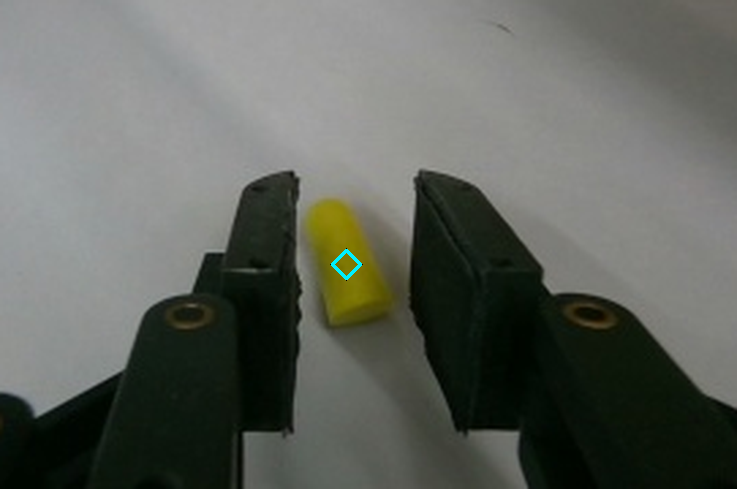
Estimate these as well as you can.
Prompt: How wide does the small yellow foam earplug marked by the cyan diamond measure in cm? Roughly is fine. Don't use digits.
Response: one centimetre

